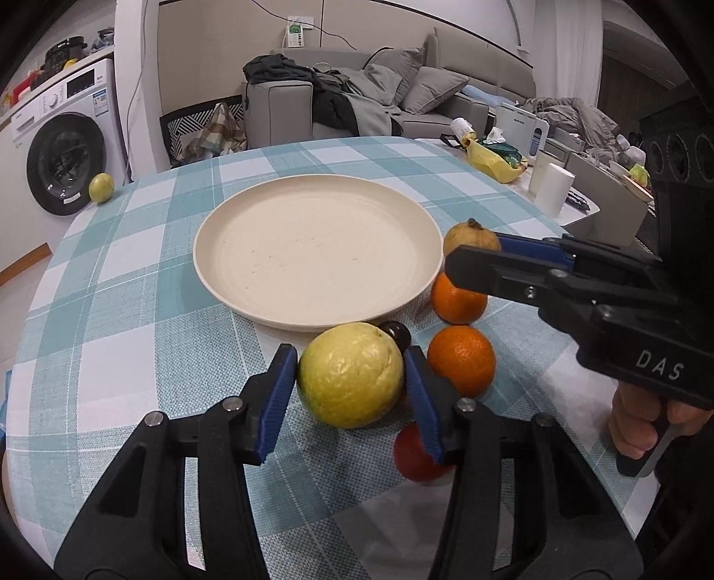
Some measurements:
- From this vantage point, how far off is pixel (142, 224)? (Unit: inches)
- ~10 inches
- Range to pixel (116, 251)? (Unit: inches)
- ~8 inches
- Determine whether pixel (115, 279) is located at a distance greater than 16 inches from the camera. (yes/no)
- no
- What's the camera's distance to pixel (259, 414)? (Unit: inches)
- ~3 inches
- which one closer to camera, pixel (209, 481) or pixel (431, 176)?
- pixel (209, 481)
- Would you say pixel (447, 197) lies more than 20 inches from where the camera is? (yes/no)
- no
